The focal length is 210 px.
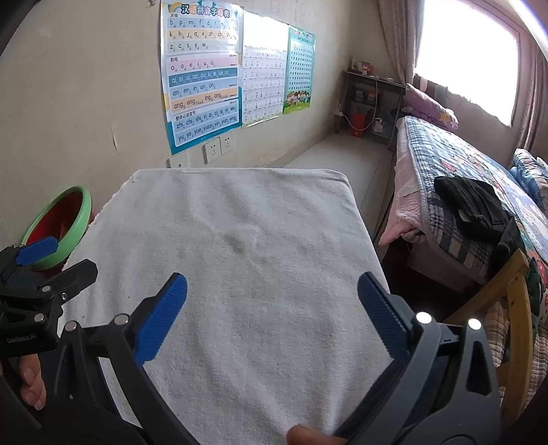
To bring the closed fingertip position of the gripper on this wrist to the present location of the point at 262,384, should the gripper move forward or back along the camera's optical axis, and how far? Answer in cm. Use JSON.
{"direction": "forward", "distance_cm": 3.6}

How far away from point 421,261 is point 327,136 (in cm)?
187.5

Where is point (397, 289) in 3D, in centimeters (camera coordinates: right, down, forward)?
(29.9, 17.9, 42.1)

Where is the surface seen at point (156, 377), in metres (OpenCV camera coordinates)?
(-0.129, 0.179, 0.153)

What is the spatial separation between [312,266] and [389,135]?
2.24m

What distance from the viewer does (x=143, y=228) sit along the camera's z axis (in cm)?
32.5

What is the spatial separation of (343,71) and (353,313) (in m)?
2.31

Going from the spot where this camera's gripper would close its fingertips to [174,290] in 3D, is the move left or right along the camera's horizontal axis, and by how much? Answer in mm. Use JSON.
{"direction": "left", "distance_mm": 51}

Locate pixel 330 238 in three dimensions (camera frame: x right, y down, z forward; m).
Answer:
(0.094, 0.039, 0.331)

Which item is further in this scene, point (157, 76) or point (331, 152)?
point (331, 152)

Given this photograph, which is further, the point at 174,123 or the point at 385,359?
the point at 174,123

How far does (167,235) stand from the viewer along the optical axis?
31.7cm

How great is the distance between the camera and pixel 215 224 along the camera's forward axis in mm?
345

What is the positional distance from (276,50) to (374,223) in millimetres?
1068

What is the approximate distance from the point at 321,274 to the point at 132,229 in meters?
0.33

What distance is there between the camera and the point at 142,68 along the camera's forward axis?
41.7cm

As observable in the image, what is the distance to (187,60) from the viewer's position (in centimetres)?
52.9

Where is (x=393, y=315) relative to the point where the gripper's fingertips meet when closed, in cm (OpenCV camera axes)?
(4.7, 0.4, -6.2)

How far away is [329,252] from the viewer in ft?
1.02

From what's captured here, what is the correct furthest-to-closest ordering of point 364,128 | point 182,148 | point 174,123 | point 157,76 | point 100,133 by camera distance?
1. point 364,128
2. point 182,148
3. point 174,123
4. point 157,76
5. point 100,133

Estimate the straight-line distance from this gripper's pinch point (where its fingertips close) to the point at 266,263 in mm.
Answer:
165

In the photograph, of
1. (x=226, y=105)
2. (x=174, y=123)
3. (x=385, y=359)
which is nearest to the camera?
(x=385, y=359)

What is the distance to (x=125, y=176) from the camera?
1.780 feet

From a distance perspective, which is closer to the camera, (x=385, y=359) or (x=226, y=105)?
(x=385, y=359)

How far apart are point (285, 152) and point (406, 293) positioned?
47.24 inches

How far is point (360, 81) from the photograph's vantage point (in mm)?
1849

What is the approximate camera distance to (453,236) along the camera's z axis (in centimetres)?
29.5
